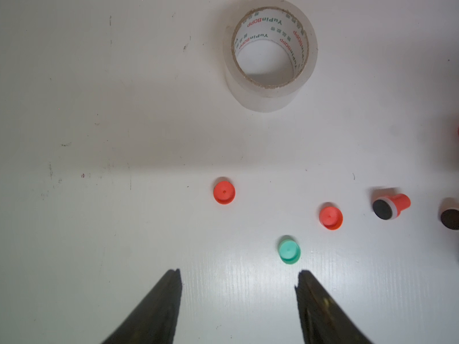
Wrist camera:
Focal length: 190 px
Reading the photo row by row from the top, which of the red cap at (223, 190) or the small green cap at (289, 248) would you reach first? -> The red cap
To push the small green cap at (289, 248) away from the gripper, which side of it should your hand go on, left or right, as seen from the camera? -> Left
In OpenGL-style texture coordinates with v = 0 at the bottom of the image, which has the greater v, the small green cap at (289, 248) or the red cap at (223, 190)? -> The red cap
